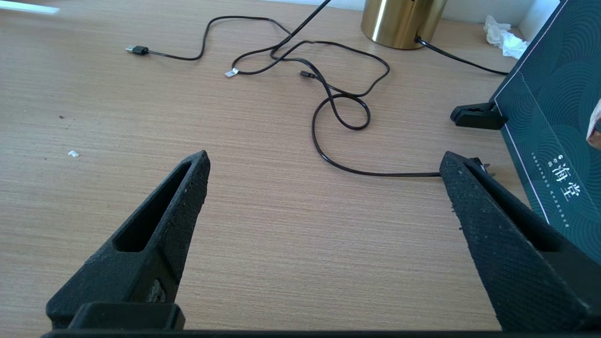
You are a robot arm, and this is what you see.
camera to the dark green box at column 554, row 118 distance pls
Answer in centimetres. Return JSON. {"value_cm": 30.2}
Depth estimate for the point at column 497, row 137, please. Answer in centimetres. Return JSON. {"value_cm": 37.7}
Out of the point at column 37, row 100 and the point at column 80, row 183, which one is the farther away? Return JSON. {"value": "point at column 37, row 100"}
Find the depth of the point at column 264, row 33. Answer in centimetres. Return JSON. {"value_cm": 47.8}
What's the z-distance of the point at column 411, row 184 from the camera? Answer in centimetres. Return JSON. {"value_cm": 32.7}
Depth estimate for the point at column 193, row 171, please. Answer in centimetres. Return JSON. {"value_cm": 10.1}
